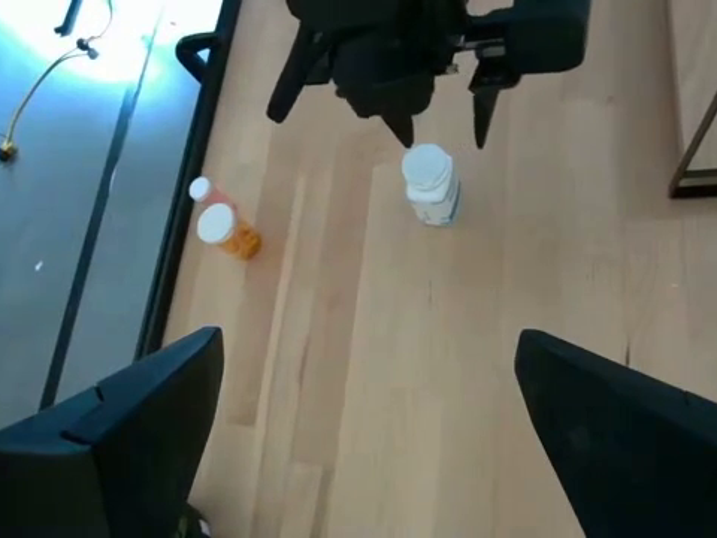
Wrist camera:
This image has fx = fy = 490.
the smaller bottle located at (223, 229) sideways distance from gripper:
left 11.9cm
required lateral move for the white-capped round white plastic bottle located at (432, 181):
right
